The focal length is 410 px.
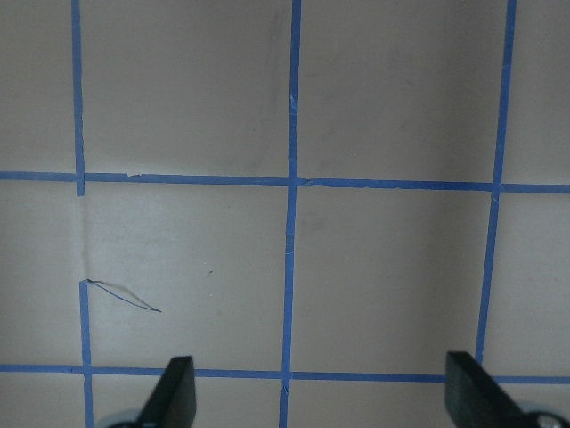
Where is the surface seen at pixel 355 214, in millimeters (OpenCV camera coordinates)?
(81, 0, 487)

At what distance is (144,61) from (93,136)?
0.342 feet

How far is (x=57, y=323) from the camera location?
19.88 inches

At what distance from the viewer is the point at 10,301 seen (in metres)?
0.501

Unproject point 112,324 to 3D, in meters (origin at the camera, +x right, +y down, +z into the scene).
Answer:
(-0.213, 0.134, 0.506)

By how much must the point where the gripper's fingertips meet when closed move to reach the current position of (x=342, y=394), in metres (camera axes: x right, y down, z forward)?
(0.058, 0.169, 0.360)

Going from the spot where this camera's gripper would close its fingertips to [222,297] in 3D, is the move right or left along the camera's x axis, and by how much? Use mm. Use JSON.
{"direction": "left", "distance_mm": 90}

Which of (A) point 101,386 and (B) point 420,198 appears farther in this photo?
(A) point 101,386

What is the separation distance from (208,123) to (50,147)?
18.5cm

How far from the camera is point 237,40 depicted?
1.504 ft

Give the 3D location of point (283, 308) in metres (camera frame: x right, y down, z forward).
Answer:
(-0.004, 0.114, 0.503)

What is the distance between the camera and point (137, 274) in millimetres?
497

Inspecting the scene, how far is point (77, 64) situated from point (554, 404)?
708 mm

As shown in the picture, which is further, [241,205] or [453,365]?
[241,205]

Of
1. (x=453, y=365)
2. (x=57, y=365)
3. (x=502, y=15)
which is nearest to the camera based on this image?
(x=453, y=365)

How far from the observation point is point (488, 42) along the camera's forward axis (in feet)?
1.509

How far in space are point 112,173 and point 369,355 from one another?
0.377 meters

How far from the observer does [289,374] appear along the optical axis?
51.6 cm

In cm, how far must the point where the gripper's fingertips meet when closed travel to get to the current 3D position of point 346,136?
35.1

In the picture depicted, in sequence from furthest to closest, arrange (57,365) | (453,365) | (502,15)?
(57,365)
(502,15)
(453,365)

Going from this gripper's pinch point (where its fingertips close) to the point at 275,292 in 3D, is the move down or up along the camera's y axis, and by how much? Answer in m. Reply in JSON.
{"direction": "down", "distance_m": 0.036}

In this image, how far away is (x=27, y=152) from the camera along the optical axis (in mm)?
475

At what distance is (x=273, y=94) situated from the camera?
1.532 feet

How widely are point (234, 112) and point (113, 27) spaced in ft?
0.529

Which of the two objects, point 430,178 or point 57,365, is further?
point 57,365

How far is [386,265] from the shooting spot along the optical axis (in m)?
0.496

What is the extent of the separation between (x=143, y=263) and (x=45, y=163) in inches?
6.30
